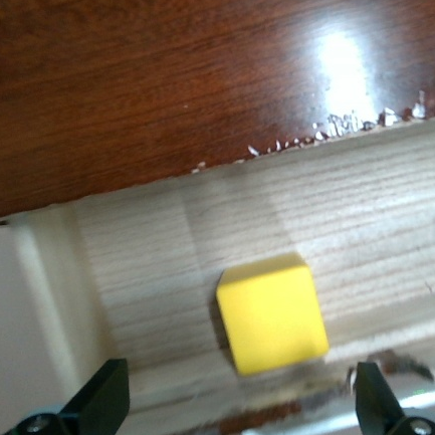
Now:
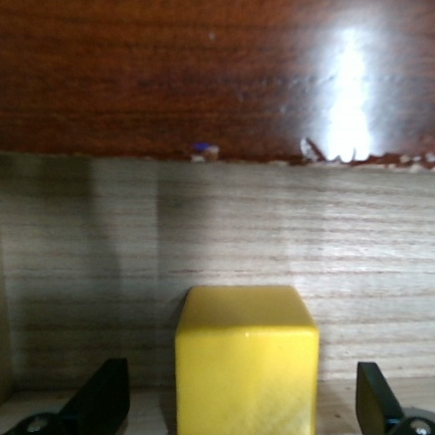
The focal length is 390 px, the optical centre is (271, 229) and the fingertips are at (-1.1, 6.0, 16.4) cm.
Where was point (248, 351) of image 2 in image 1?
[265, 291]
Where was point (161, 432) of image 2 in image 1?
[226, 367]
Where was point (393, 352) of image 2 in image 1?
[386, 283]
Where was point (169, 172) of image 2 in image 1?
[189, 193]
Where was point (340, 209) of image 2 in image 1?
[314, 187]
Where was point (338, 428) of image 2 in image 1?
[350, 339]
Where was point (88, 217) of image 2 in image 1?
[144, 238]
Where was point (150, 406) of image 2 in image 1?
[216, 357]
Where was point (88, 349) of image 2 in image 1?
[166, 330]
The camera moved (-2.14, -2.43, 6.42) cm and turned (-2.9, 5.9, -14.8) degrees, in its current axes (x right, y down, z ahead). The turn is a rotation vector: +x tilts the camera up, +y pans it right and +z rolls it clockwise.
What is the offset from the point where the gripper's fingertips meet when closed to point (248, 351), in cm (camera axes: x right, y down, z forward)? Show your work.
Same point in image 1: (265, 291)
Lens distortion: small
Corrected for the turn = (265, 291) rotated by (2.9, -5.9, 14.8) degrees = (212, 263)
Disparity in y = 263 - 351 = -88 px
Pixels from centre = 263 - 229 = 34 px
Depth = (focal length * move down - pixels from centre * move ahead) / disparity = (390 * (-2.43) - 34 * 6.42) / (-88) = (-947.7 - 218.28) / (-88) = -1165.98 / (-88) = 13.2 cm
Right of the camera = (x - centre x) * depth / focal length = (248 - 271) * 13.2 / 390 = -0.8 cm
Down from the camera = (y - centre y) * depth / focal length = (351 - 229) * 13.2 / 390 = 4.1 cm
From the fingertips = (right, down, depth) - fingertips = (-0.8, 4.1, 13.2) - (-1.1, 6.0, 16.4) = (0.3, -1.9, -3.2) cm
Between the fingers? no
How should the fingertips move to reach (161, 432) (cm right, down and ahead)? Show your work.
Same point in image 1: (226, 367)
Lens distortion: small
Corrected for the turn = (226, 367) rotated by (2.9, -5.9, 14.8) degrees = (154, 327)
Disparity in y = 327 - 432 = -105 px
Pixels from centre = 327 - 229 = 98 px
Depth = (focal length * move down - pixels from centre * move ahead) / disparity = (390 * (-2.43) - 98 * 6.42) / (-105) = (-947.7 - 629.16) / (-105) = -1576.86 / (-105) = 15.0 cm
Right of the camera = (x - centre x) * depth / focal length = (161 - 271) * 15.0 / 390 = -4.2 cm
Down from the camera = (y - centre y) * depth / focal length = (432 - 229) * 15.0 / 390 = 7.8 cm
From the fingertips = (right, down, depth) - fingertips = (-4.2, 7.8, 15.0) - (-1.1, 6.0, 16.4) = (-3.1, 1.8, -1.4) cm
Between the fingers? maybe
